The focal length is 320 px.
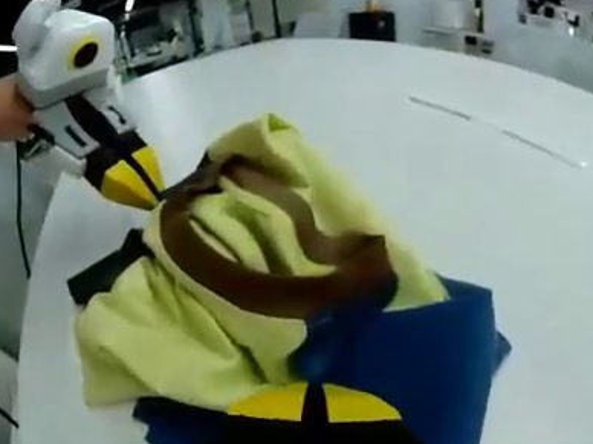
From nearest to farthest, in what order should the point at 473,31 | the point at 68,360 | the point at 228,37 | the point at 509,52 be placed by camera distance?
the point at 68,360, the point at 509,52, the point at 473,31, the point at 228,37

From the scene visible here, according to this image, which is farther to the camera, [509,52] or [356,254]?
[509,52]

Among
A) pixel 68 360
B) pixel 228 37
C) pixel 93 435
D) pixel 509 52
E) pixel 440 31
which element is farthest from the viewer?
pixel 228 37

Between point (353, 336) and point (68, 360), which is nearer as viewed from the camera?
point (353, 336)

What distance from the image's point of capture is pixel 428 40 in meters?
2.395

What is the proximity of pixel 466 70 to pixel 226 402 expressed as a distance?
839 millimetres

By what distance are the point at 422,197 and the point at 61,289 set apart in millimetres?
315

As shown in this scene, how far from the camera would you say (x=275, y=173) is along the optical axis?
185 millimetres

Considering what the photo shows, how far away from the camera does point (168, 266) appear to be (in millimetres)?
155

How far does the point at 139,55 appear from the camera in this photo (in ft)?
14.773

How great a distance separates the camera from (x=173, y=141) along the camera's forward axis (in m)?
0.453

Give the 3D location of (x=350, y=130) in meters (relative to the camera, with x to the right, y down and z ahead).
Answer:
(0.066, -0.113, 0.382)

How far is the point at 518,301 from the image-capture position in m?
0.156

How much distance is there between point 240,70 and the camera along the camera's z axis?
0.902 m

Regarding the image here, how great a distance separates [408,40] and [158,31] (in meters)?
4.228

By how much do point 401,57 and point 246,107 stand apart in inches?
22.77

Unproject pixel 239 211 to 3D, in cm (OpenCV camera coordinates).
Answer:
(-3.0, -0.6, 17.1)

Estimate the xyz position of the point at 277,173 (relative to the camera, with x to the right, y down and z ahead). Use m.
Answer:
(-0.011, -0.028, 0.185)

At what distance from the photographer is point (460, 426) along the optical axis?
0.280ft

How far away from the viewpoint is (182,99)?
692 millimetres

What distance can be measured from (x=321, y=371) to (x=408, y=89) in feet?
1.778

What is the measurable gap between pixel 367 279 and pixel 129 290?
0.126m

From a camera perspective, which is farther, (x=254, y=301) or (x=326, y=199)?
(x=326, y=199)
